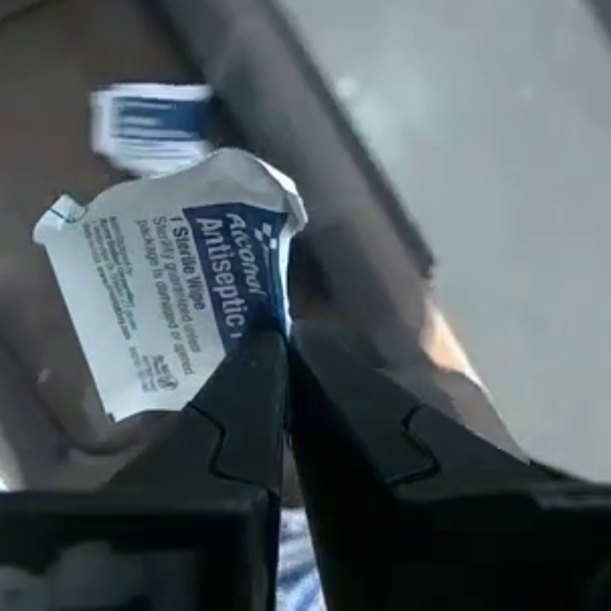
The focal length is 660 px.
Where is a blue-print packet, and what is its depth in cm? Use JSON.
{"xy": [148, 114], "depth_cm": 27.1}
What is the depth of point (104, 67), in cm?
27.3
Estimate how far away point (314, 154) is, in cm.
25.1
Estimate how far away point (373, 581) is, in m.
0.064
